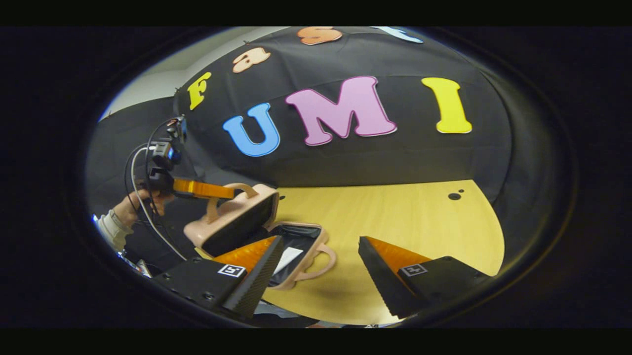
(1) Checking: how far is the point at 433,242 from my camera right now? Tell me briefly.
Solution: It's 12.0 in away.
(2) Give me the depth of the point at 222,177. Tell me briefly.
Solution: Estimated at 32.6 in.
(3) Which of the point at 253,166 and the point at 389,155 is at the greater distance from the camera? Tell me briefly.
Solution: The point at 253,166 is more distant.
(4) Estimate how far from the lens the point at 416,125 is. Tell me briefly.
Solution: The camera is 15.6 in from the point at 416,125.
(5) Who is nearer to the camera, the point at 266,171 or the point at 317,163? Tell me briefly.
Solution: It looks like the point at 317,163 is nearer.
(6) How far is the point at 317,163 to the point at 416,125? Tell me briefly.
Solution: Approximately 19.1 in.
